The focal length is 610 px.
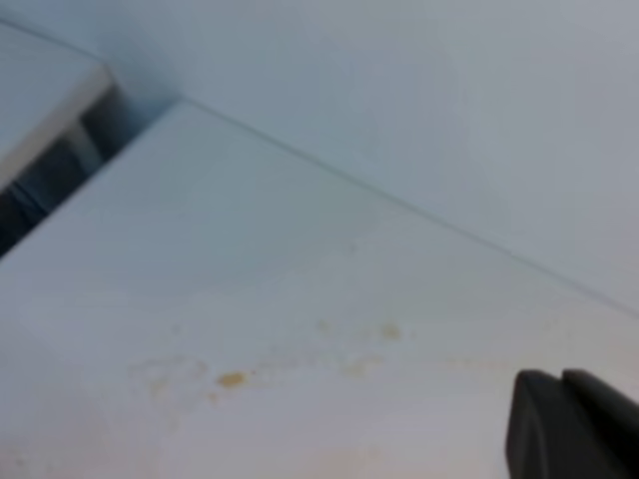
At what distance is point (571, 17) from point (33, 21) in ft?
2.209

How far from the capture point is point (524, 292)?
0.512m

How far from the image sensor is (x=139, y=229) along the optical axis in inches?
23.23

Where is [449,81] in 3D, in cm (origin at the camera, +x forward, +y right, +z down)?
(43.9, 10.1, -12.7)

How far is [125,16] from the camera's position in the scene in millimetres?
636

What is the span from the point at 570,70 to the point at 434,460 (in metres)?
0.279

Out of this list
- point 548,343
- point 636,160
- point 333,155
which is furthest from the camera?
point 333,155

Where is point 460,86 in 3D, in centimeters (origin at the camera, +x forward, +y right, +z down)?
(43.7, 10.9, -12.2)

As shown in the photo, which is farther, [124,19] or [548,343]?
[124,19]

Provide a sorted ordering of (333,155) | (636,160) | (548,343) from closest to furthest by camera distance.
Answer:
(636,160), (548,343), (333,155)

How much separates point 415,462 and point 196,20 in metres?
0.430

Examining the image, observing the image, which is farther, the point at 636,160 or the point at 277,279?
the point at 277,279

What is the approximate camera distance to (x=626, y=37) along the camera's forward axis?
0.340 m

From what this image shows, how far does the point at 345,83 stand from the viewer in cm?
50.8

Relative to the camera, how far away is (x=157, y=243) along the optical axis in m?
0.578

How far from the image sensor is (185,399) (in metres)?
0.488

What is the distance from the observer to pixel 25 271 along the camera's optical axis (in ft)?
1.878

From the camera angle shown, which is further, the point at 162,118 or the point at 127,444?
the point at 162,118

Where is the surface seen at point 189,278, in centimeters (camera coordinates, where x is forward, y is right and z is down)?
(55.2, -10.9, 2.0)

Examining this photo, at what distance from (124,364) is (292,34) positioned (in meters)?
0.308

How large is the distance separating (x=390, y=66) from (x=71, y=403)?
0.367 metres

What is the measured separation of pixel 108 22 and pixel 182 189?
21.4 centimetres

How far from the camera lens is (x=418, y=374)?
0.481 metres
